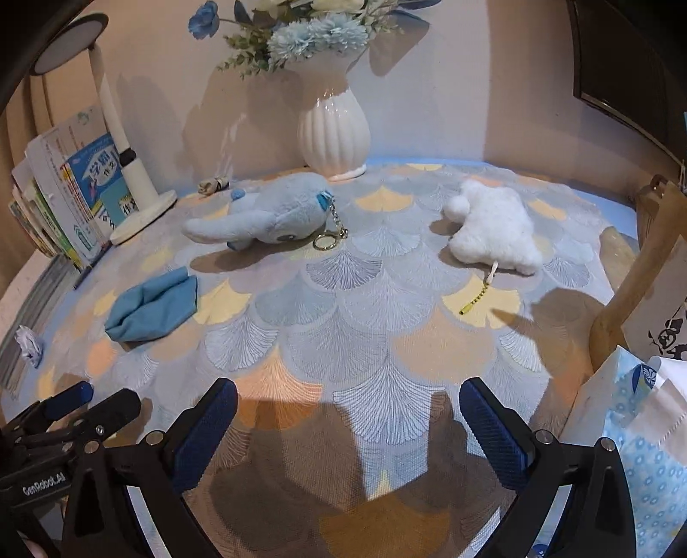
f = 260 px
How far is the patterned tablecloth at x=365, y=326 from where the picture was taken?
Close to 162 millimetres.
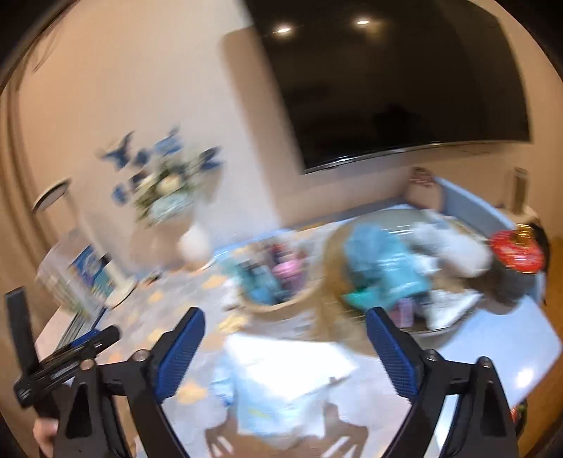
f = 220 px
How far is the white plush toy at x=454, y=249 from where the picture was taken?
Close to 225 millimetres.
